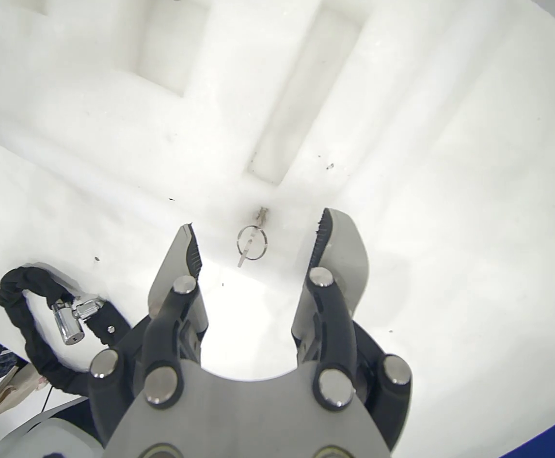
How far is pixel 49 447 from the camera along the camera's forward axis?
1.025ft

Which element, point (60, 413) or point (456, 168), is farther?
point (60, 413)

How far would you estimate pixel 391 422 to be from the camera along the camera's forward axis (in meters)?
0.06

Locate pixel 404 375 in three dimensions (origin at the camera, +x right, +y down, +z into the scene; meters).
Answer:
(0.037, 0.043, 0.068)

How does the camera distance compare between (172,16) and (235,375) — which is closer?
(172,16)

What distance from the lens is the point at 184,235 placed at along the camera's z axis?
11.2 centimetres

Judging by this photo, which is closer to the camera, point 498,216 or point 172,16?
point 172,16

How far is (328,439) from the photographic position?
0.165 ft

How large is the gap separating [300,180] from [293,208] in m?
0.02

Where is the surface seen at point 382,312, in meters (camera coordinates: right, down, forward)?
(0.091, 0.073, 0.205)

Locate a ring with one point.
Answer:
(251, 244)

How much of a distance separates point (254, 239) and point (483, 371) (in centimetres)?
25.8

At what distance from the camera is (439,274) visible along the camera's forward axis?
7.27 inches

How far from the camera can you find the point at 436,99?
0.458 feet

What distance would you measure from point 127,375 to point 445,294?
222 mm

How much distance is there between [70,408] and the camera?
415mm

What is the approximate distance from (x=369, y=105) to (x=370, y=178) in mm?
47

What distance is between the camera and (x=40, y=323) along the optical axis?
270 mm
